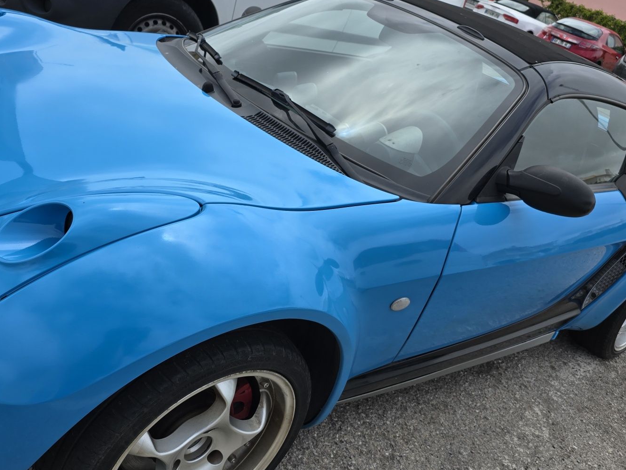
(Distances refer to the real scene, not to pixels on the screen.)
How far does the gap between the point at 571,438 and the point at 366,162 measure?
68.5 inches

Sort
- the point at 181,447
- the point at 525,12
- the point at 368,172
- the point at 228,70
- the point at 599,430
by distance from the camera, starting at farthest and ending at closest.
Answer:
1. the point at 525,12
2. the point at 599,430
3. the point at 228,70
4. the point at 368,172
5. the point at 181,447

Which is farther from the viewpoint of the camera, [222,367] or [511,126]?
[511,126]

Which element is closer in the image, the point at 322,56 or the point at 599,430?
the point at 322,56

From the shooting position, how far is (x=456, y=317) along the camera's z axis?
240cm

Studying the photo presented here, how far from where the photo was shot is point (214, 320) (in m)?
1.54

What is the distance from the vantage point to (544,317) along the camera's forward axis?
291 cm

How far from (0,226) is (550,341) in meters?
2.95

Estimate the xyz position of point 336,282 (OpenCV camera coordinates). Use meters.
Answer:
(0.06, 0.13, 1.83)

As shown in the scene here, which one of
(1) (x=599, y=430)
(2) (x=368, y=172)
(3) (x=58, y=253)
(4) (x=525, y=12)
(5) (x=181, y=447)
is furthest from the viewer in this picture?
(4) (x=525, y=12)

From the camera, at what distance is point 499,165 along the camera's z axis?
2250mm

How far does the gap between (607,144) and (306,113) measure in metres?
1.43

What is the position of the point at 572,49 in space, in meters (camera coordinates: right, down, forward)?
(6.17, -4.41, 15.59)

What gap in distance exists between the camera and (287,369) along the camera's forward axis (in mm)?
1798

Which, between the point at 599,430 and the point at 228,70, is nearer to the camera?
the point at 228,70

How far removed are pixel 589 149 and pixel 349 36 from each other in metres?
1.12

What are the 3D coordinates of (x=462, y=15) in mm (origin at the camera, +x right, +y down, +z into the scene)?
(666, -980, 2920)

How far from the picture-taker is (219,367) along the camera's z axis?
5.31ft

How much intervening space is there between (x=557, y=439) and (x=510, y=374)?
1.36 ft

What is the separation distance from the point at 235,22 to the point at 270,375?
177 centimetres

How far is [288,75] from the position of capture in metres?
2.52

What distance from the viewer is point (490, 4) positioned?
51.3 feet

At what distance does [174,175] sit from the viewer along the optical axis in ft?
5.97
